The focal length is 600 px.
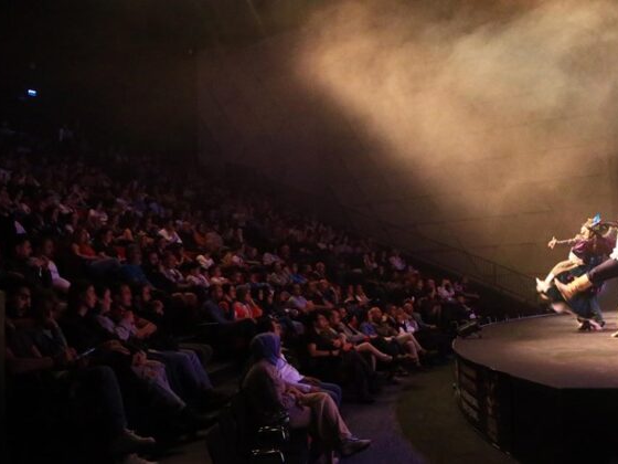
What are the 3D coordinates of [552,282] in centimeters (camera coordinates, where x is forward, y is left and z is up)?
(757, -313, -65)

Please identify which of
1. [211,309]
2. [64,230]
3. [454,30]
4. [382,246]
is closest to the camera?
[211,309]

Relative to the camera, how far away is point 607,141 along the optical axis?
40.7 ft

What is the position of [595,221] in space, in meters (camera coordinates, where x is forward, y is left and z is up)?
(7.42, -3.62, 0.13)

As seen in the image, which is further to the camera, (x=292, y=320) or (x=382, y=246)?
(x=382, y=246)

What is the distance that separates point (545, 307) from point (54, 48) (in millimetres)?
12795

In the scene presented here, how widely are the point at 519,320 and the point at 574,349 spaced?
4.42m

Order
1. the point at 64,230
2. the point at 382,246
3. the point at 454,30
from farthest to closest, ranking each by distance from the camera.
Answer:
1. the point at 382,246
2. the point at 454,30
3. the point at 64,230

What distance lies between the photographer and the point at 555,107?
12799mm

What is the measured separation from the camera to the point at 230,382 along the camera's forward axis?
19.8 ft

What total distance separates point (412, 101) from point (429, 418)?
9441mm

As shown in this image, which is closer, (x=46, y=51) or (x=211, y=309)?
(x=211, y=309)

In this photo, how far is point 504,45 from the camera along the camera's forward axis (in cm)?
1214

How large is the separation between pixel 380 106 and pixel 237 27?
4339mm

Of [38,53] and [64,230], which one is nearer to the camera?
[64,230]

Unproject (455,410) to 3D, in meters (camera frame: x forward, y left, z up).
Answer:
(5.94, -1.46, -1.78)

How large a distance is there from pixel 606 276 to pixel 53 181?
8.25 m

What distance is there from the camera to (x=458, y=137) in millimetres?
13957

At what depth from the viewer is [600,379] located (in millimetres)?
3849

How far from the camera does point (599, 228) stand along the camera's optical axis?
7413mm

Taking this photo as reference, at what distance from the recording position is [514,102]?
13.1m

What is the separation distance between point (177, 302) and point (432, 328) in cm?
465

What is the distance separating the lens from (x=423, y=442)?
4.78 m
